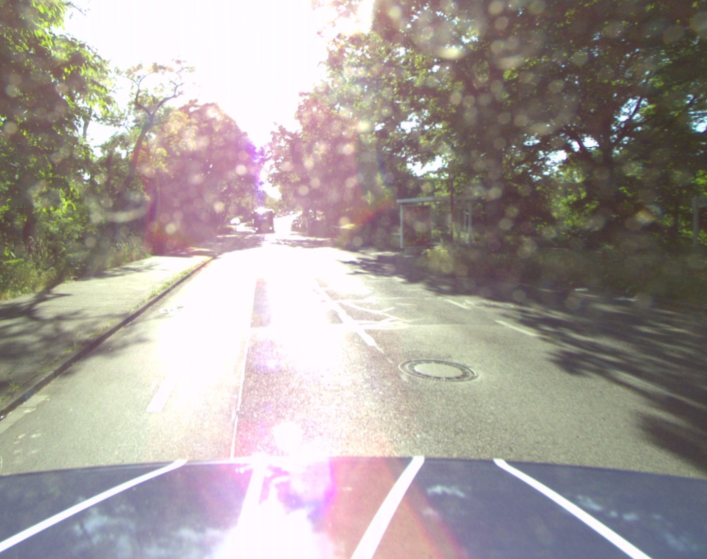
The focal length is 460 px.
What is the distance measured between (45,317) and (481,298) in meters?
8.78

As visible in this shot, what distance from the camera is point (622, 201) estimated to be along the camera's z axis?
24.0 meters

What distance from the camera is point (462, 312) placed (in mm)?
9122

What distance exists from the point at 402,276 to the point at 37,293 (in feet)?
32.0

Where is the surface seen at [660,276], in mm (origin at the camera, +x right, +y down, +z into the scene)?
(5957, -150, 10787)

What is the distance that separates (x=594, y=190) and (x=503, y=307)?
1905 cm

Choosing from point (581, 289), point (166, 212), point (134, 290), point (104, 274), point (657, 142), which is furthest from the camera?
point (166, 212)

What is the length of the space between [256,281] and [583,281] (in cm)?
786

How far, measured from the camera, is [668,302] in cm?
952

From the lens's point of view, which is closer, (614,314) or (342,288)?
(614,314)

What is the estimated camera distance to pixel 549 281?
1233 cm

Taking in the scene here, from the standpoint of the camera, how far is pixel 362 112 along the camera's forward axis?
1626 cm

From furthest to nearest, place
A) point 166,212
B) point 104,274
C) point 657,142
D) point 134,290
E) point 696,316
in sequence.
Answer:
1. point 166,212
2. point 657,142
3. point 104,274
4. point 134,290
5. point 696,316

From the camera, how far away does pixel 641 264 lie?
39.3 ft

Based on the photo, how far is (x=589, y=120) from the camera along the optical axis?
20607mm

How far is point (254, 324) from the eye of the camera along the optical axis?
7631 millimetres

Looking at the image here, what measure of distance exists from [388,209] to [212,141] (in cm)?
3370

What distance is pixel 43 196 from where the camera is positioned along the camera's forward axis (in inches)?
420

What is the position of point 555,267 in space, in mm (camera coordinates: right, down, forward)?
(4792, -382, 12753)

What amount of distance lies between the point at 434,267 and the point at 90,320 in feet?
32.5

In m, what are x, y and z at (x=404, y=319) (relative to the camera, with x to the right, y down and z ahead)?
(0.75, 0.63, 8.27)

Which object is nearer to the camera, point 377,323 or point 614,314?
point 377,323

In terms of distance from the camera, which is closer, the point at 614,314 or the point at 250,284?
the point at 614,314
